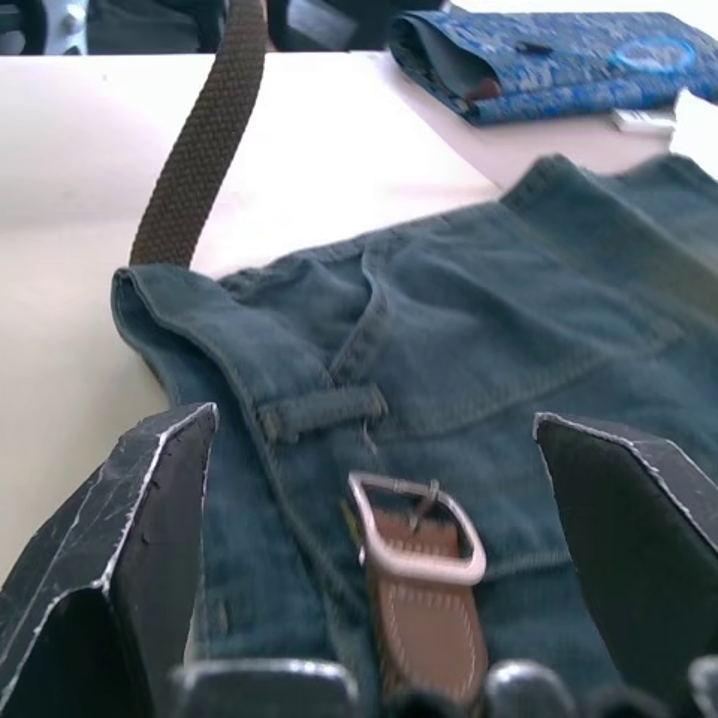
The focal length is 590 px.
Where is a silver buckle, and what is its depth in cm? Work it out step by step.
Location: (462, 572)
Opposite edges: (362, 522), (479, 539)
Size in pixels = √((479 - 362)² + (539 - 522)²) = 118 px
Real size ≈ 3.6 cm
Depth = focal length × real size / size in pixels = 590 × 3.6 / 118 = 18.0 cm
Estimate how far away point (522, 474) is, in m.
0.224
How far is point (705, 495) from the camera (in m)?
0.068
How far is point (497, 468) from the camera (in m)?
0.226
